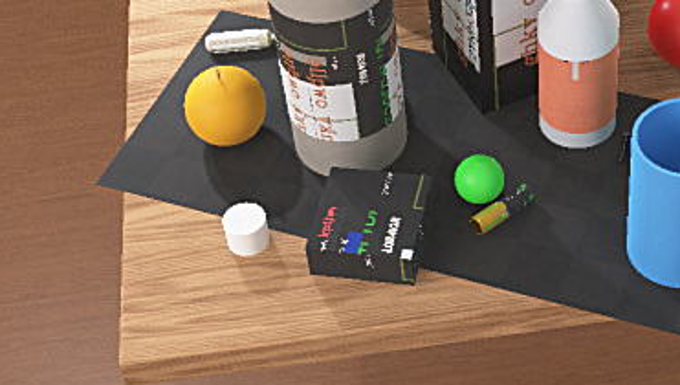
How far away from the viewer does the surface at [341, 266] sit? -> 1022 mm
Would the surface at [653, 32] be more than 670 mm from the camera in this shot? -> Yes
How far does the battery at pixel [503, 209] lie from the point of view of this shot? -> 1043 mm
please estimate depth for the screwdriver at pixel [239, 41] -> 1204 mm
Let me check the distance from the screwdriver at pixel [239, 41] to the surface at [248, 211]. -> 204 mm
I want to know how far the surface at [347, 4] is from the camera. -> 978 mm
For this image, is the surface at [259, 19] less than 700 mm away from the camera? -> No
